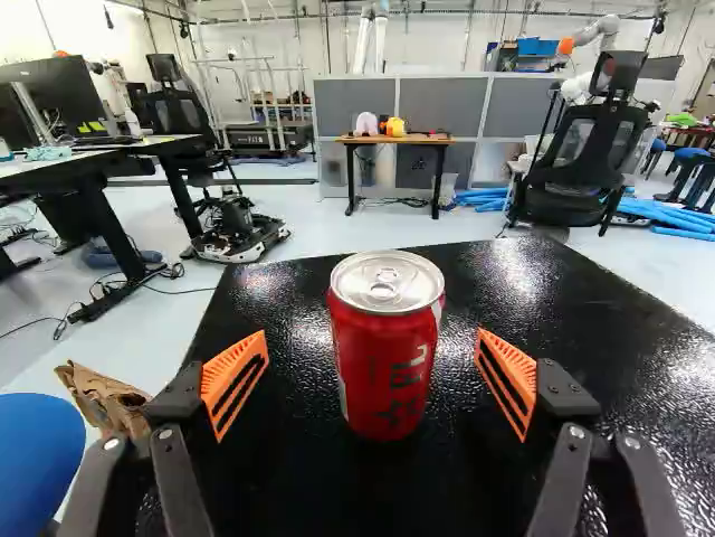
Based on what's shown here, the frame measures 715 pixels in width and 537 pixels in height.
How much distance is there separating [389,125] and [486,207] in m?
1.276

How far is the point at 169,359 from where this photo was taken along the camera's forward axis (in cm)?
119.8

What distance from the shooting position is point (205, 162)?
89.32 inches

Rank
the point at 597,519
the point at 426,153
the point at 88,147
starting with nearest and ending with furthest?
the point at 597,519 < the point at 88,147 < the point at 426,153

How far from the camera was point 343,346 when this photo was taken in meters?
0.132

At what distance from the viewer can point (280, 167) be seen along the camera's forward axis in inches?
184.06

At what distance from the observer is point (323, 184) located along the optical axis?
316.0 cm

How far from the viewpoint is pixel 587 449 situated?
98mm

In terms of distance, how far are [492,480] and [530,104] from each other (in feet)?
10.747

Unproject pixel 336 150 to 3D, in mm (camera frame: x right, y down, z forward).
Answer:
(-348, -1423, 2933)

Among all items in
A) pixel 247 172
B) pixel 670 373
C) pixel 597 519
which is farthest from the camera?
pixel 247 172

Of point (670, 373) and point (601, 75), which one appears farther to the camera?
point (601, 75)

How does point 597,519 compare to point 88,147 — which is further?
point 88,147

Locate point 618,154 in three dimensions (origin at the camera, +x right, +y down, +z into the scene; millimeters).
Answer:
(1256, -628, 1313)

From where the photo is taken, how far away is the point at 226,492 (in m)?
0.147

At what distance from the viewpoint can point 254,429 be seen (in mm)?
177

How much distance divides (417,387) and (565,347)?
0.551 ft

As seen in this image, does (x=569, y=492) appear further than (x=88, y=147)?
No

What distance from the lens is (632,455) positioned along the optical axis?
0.094 meters

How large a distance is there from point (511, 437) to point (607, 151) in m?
1.706

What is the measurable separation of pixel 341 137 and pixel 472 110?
4.182 feet

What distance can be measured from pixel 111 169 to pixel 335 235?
4.770 feet

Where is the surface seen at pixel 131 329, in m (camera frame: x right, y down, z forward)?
(-1.221, 0.255, 1.354)
